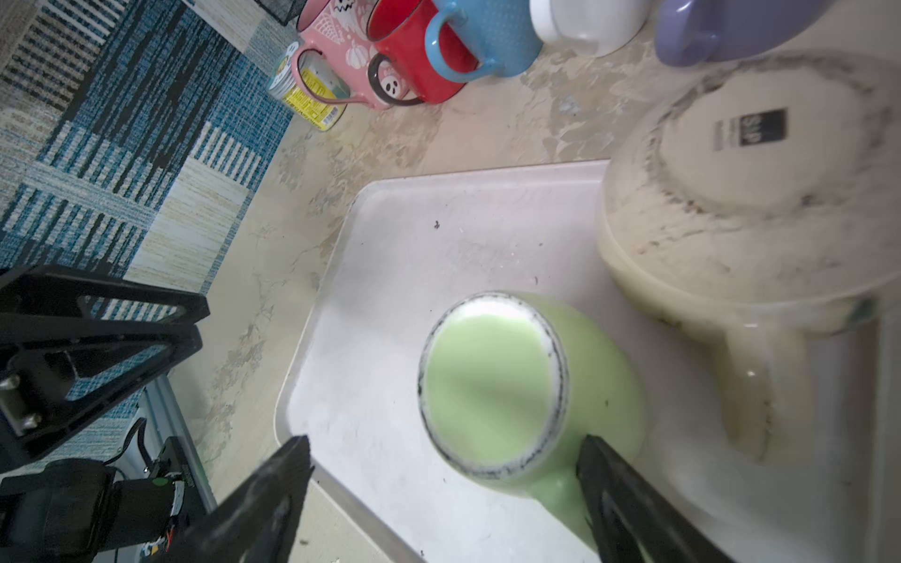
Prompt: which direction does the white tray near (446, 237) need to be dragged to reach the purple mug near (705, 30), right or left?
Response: Right

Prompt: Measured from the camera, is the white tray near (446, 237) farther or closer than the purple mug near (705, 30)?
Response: Farther

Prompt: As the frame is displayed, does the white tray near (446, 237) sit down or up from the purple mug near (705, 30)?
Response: Down

